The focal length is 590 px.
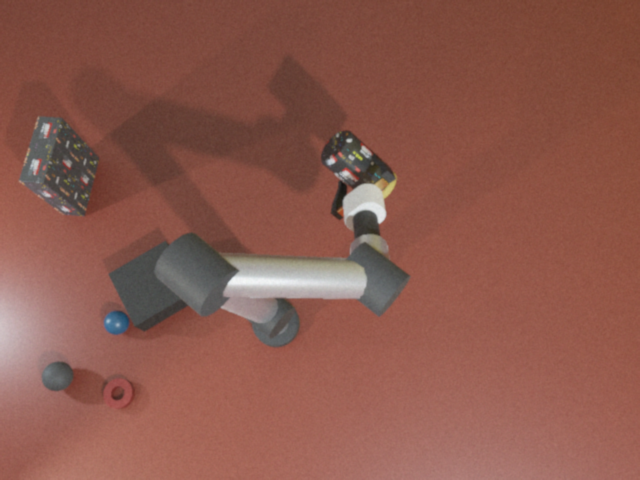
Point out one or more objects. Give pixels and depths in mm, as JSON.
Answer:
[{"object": "ball", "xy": [116, 322], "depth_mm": 1357}]

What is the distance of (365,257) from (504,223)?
642 mm

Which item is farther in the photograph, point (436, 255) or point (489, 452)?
point (436, 255)

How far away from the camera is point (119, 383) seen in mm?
1347

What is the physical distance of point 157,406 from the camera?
1343 mm

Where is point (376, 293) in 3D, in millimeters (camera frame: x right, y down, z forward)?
(85, 80, 895)

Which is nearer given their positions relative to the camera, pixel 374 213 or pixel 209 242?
pixel 374 213

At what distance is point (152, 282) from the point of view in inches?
53.89

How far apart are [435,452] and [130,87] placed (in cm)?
121.3

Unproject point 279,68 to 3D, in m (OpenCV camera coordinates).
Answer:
(-0.110, -0.465, 1.614)

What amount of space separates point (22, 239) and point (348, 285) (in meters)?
1.00

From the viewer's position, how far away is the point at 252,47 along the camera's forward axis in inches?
64.65

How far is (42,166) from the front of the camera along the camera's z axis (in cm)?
132.9

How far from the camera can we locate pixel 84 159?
1484 mm

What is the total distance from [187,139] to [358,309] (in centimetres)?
63.6

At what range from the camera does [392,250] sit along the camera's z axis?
1425 mm

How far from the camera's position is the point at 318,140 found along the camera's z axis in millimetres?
1535

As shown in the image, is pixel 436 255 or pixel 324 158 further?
pixel 436 255
